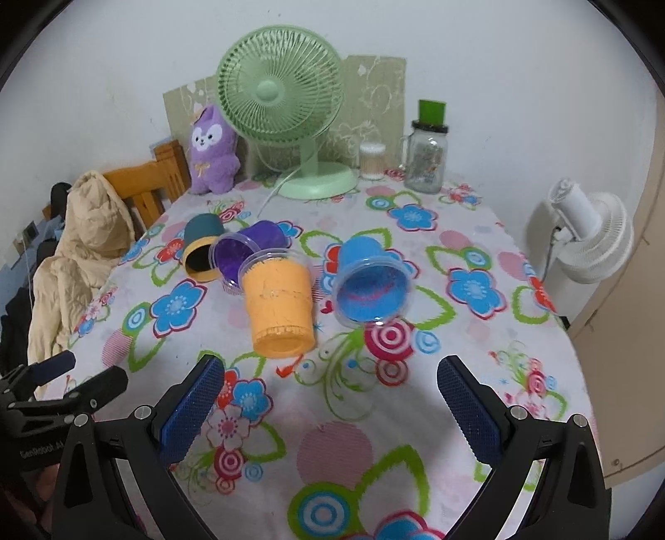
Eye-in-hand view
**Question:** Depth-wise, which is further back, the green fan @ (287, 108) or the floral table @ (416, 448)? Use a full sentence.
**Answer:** From the camera's viewpoint, the farther of the green fan @ (287, 108) and the floral table @ (416, 448) is the green fan.

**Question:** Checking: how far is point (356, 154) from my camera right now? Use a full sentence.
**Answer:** Point (356, 154) lies at roughly 54.9 centimeters from the camera.

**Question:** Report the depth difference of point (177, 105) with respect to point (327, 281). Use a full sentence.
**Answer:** The front-to-back separation from point (327, 281) back to point (177, 105) is 15.0 centimeters.

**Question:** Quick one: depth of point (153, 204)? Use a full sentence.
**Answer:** Looking through the camera, point (153, 204) is about 61.7 centimeters away.

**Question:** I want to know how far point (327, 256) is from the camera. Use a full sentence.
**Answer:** The image puts point (327, 256) at a depth of 33.2 centimeters.

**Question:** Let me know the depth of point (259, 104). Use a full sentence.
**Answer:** The distance between the lens and point (259, 104) is 30.5 centimeters.

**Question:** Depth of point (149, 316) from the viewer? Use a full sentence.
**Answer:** The range from the camera to point (149, 316) is 27.2 centimeters.

